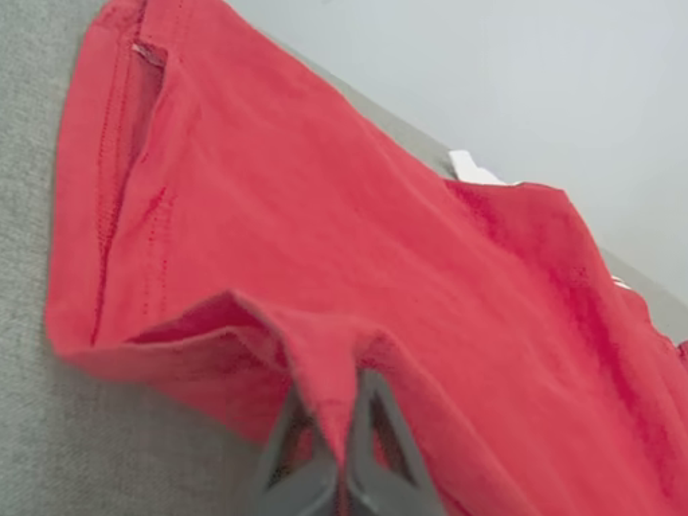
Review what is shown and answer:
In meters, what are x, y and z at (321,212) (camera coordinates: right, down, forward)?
(-0.008, -0.017, 0.262)

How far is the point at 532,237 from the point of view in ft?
1.172

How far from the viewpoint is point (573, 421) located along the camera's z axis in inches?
10.97

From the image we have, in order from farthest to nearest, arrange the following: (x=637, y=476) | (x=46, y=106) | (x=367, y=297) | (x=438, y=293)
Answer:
(x=637, y=476) > (x=438, y=293) > (x=367, y=297) > (x=46, y=106)

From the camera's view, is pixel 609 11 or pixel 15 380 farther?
pixel 609 11

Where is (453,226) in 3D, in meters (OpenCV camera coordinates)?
(0.051, -0.014, 0.312)

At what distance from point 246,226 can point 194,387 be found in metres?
0.083

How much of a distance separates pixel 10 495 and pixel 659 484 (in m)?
0.296

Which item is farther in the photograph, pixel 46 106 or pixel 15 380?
pixel 46 106

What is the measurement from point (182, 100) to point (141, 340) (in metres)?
0.116

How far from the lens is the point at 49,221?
17.0cm

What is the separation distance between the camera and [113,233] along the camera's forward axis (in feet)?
0.583

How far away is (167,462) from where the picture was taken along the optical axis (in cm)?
14.6

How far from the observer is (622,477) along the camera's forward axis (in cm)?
28.2

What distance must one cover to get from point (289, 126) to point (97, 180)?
0.111 meters

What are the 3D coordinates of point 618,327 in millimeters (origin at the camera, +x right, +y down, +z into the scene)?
(144, 36, 342)

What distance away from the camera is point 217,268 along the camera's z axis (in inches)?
7.80

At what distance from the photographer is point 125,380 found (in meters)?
0.151

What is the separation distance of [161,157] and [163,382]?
8.2 cm

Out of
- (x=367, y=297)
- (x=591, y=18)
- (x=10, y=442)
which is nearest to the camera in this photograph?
(x=10, y=442)

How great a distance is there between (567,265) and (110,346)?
0.272 meters

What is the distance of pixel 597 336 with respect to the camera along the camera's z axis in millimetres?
343

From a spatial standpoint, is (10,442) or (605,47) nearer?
(10,442)
